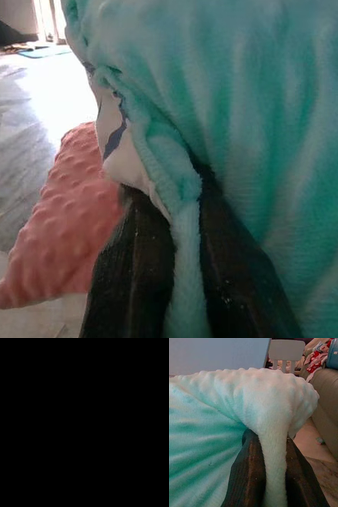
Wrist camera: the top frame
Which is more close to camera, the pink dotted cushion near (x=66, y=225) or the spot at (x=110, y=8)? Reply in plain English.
Between the pink dotted cushion near (x=66, y=225) and the spot at (x=110, y=8), the one more in the foreground is the spot at (x=110, y=8).
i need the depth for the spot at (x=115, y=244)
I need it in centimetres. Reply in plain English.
The camera sees the spot at (x=115, y=244) at a depth of 6.5 centimetres.
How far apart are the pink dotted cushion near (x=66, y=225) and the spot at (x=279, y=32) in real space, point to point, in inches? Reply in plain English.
The pink dotted cushion near (x=66, y=225) and the spot at (x=279, y=32) are 7.3 inches apart.
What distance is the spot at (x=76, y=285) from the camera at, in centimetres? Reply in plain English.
The distance between the lens and the spot at (x=76, y=285) is 20.7 centimetres.
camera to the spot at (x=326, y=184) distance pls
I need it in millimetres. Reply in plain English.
The spot at (x=326, y=184) sits 80 millimetres from the camera.
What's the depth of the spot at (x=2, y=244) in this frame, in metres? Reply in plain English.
The spot at (x=2, y=244) has a depth from the camera of 0.696 metres.
